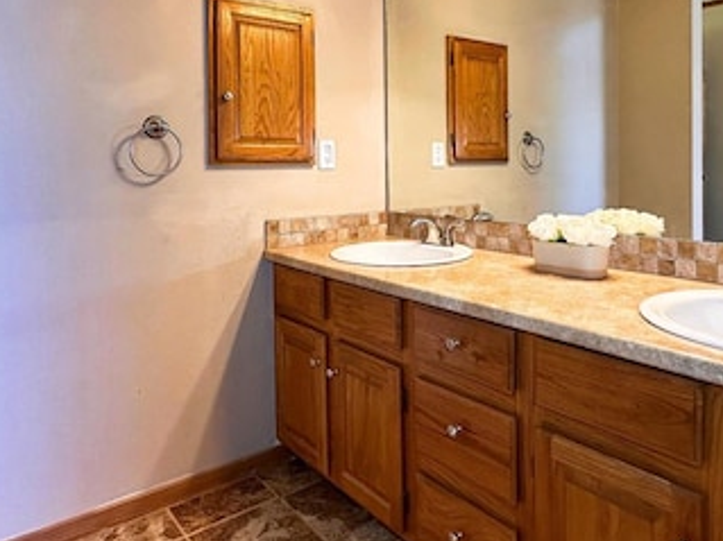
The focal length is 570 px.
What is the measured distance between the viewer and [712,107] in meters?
1.42

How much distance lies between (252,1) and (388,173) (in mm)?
857

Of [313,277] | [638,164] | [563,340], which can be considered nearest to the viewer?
[563,340]

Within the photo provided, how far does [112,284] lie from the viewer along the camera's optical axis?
6.01 ft

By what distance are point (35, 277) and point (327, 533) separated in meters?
1.14

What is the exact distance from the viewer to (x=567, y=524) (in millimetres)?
1197

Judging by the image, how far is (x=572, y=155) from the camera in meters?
1.74

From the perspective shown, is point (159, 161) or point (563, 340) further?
point (159, 161)

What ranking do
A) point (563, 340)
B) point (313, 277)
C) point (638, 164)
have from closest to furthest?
point (563, 340) → point (638, 164) → point (313, 277)

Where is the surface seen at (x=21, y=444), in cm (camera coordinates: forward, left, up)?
(179, 94, -46)

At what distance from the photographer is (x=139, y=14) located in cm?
171

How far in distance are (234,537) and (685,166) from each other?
1.70m

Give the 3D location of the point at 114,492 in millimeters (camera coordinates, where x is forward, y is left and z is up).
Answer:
(1964, 746, -651)

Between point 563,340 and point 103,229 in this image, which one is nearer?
point 563,340

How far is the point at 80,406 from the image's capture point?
6.10 ft

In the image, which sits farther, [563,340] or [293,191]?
[293,191]

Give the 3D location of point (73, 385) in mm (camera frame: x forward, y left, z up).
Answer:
(1834, 838, -314)

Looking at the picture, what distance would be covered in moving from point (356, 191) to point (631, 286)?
117cm

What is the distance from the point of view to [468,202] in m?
2.11

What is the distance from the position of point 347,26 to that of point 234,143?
0.68m

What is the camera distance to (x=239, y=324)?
2095 millimetres

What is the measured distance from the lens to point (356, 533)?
1.90m

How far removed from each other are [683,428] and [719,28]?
1067mm
